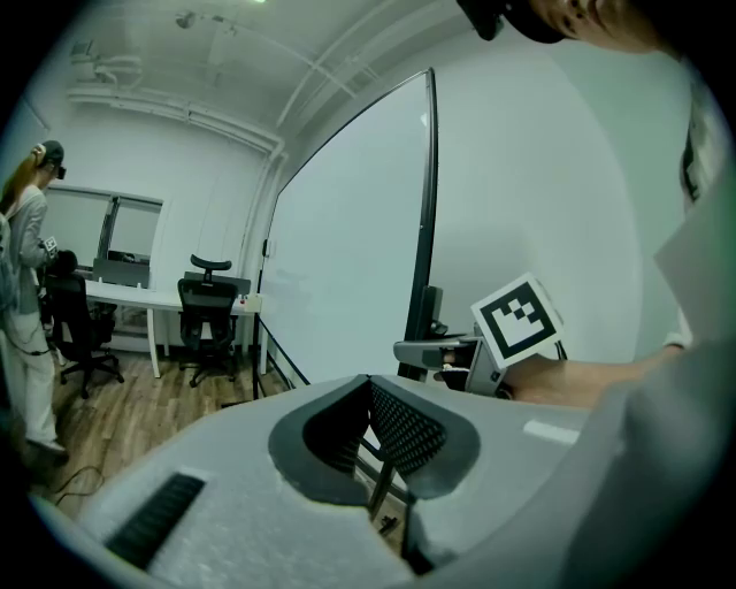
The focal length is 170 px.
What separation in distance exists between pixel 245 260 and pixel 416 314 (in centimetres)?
245.1

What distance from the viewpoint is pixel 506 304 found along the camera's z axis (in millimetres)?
129

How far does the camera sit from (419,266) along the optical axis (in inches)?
9.80

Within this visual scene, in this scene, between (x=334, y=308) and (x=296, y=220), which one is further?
(x=296, y=220)

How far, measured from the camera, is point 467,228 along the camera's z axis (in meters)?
0.630

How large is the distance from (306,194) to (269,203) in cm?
203.9

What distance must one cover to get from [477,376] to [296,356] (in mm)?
564

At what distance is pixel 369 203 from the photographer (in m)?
0.357

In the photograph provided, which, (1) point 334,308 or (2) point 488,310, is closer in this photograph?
(2) point 488,310

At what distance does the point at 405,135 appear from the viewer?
294mm

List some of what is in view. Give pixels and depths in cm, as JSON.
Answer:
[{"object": "whiteboard", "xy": [346, 266], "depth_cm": 39.0}]

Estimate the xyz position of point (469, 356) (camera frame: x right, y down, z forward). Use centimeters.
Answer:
(10.4, 6.8, 16.0)

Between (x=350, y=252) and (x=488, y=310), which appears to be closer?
(x=488, y=310)

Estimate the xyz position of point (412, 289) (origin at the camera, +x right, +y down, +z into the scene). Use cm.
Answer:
(6.4, -0.3, 25.3)

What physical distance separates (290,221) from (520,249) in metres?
0.964

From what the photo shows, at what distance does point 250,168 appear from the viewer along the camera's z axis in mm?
1865

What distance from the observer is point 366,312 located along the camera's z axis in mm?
328

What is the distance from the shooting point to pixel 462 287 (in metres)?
0.626
